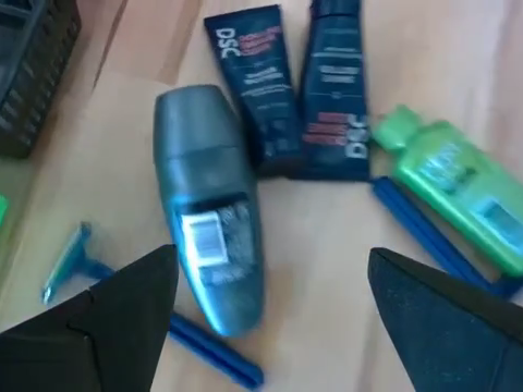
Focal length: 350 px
Which sideways nudge to the green bottle @ column 467, row 201 is the risky one with the grey oval tube @ column 207, row 250 nearby, right or left from the camera's view? Left
Seen from the wrist camera, if a straight sideways move brings the gripper against the green bottle @ column 467, row 201, which side of the green bottle @ column 467, row 201, right or left, stays untouched? Right
